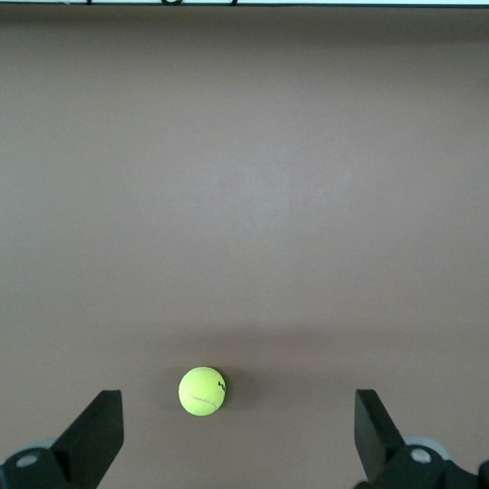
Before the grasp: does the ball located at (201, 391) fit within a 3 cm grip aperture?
No
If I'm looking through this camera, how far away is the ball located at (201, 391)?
52.3 cm
